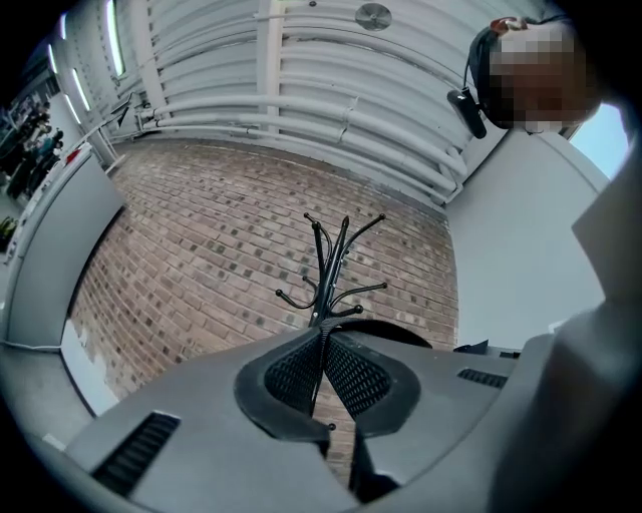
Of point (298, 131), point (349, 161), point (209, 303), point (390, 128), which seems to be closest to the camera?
point (209, 303)

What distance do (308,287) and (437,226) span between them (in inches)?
46.46

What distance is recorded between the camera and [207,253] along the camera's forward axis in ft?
2.220

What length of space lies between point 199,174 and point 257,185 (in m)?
0.539

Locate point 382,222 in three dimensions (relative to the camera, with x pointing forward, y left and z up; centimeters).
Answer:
(96.3, -42.1, 21.7)

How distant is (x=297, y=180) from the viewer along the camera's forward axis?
3.302 ft

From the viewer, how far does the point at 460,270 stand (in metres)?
0.877

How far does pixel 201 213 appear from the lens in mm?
769

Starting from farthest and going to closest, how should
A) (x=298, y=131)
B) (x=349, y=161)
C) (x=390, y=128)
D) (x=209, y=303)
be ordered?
(x=349, y=161) → (x=298, y=131) → (x=390, y=128) → (x=209, y=303)

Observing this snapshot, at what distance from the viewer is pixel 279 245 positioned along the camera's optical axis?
0.763m

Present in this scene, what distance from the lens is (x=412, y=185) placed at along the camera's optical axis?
121.1 cm

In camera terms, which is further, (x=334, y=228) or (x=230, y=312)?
(x=334, y=228)

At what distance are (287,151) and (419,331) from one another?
1.640 meters

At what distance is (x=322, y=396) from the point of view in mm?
499

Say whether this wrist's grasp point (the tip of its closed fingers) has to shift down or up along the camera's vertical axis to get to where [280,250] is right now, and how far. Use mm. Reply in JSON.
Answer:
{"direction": "up", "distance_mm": 75}

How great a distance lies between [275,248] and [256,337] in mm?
423

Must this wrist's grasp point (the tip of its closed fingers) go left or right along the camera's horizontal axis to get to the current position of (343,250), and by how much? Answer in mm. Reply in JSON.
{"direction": "right", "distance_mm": 64}

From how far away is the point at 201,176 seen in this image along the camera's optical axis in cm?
90.2

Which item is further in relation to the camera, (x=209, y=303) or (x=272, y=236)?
(x=272, y=236)

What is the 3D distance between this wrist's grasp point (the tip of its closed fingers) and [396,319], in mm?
751

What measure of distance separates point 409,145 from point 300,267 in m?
1.076

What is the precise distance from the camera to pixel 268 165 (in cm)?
104.3

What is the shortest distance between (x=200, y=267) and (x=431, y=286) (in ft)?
4.322

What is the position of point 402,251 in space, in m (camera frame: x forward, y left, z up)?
(0.885, -0.521, 0.020)

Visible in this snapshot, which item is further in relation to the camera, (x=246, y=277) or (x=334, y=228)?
(x=334, y=228)

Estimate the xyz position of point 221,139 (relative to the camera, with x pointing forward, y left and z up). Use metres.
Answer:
(1.172, 1.020, 1.197)

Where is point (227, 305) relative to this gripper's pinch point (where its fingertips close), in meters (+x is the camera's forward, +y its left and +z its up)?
(0.486, 0.421, -0.170)
